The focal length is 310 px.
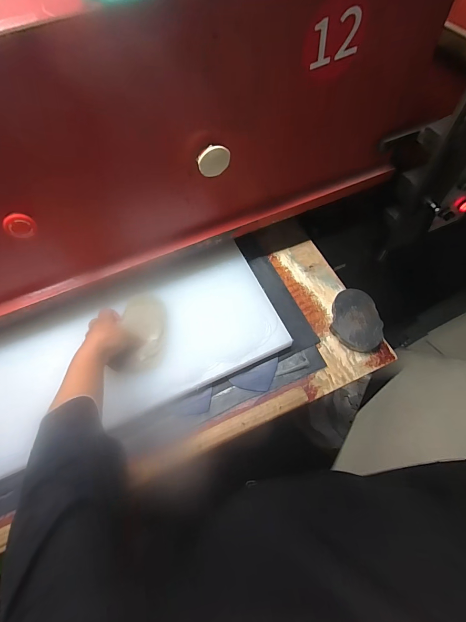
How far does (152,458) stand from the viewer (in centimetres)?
50.8

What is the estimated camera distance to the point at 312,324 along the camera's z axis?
0.639 metres

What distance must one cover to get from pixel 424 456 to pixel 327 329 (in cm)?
26.3

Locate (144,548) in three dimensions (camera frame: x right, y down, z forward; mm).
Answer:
(-130, 350, 453)

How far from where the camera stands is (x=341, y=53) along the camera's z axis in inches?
17.39

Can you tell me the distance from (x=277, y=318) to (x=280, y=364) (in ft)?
0.294

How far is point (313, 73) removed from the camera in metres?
0.449

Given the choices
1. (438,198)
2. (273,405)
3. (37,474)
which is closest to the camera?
(37,474)

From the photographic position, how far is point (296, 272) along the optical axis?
70.1 cm

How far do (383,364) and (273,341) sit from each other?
22.1 centimetres

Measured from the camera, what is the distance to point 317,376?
0.591 m

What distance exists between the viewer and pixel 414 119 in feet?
1.928

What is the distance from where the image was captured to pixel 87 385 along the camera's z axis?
0.440 m

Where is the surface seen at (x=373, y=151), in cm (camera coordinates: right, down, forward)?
(27.5, -31.2, 60.3)

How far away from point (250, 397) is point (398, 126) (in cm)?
58.3

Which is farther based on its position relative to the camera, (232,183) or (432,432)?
(232,183)

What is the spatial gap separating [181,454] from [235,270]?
36.9 centimetres

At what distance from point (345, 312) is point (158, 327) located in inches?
14.88

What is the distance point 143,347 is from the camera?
1.923 ft

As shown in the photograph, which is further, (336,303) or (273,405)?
(336,303)

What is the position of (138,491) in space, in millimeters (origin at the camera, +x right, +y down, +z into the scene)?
(-147, 282, 481)

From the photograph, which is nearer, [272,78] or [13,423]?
[272,78]

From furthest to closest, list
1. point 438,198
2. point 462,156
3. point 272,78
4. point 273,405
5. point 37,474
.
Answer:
point 438,198
point 462,156
point 273,405
point 272,78
point 37,474
